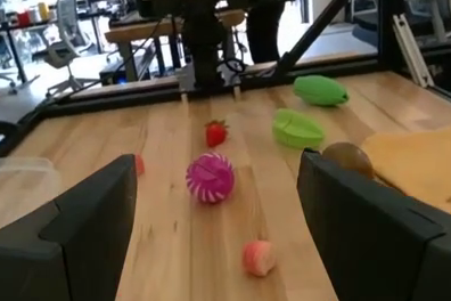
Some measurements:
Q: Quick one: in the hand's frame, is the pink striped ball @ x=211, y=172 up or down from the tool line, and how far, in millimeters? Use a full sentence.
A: The up/down move of the end effector in its own frame that lines it up with the pink striped ball @ x=211, y=172 is 153 millimeters down.
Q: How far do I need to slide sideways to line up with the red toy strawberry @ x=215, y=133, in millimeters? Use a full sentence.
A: Lining my fingers up with the red toy strawberry @ x=215, y=133 takes a sideways move of 41 millimeters right.
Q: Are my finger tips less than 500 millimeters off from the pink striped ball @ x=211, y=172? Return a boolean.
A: True
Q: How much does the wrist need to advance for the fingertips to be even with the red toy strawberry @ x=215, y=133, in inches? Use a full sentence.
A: For the fingertips to be even with the red toy strawberry @ x=215, y=133, the arm must advance 15.9 inches.
